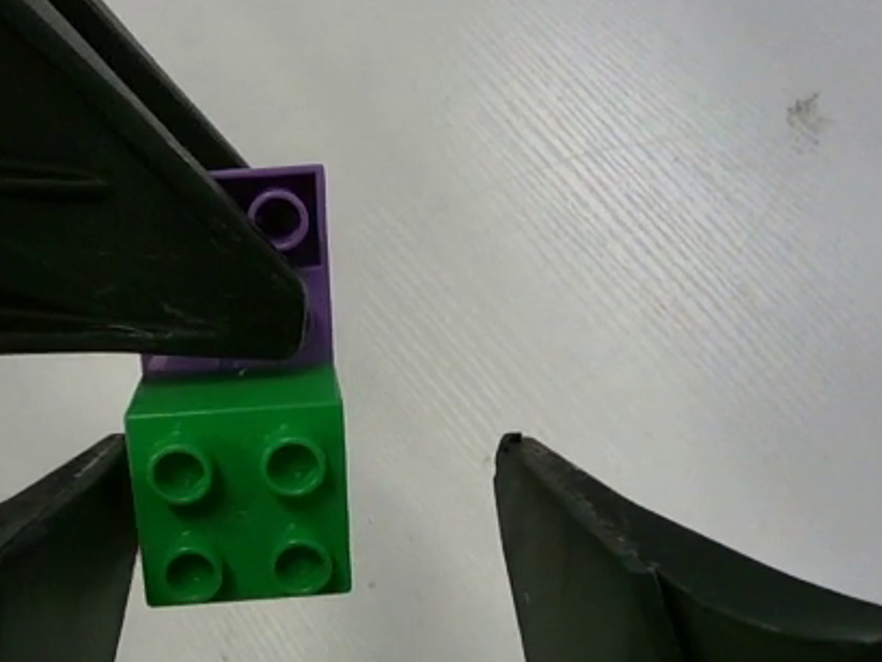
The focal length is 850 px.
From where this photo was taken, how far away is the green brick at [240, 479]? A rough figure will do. 12 cm
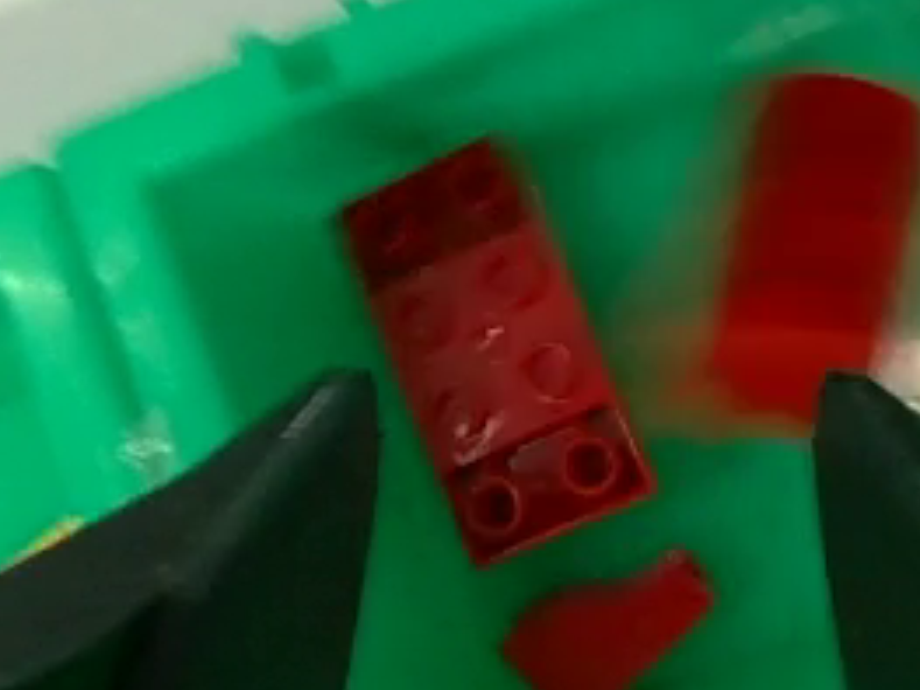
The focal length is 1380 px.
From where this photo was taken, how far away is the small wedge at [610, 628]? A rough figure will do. 22 cm
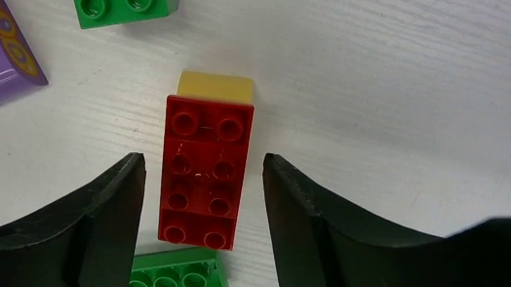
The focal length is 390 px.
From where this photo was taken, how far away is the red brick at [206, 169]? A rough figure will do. 15 cm
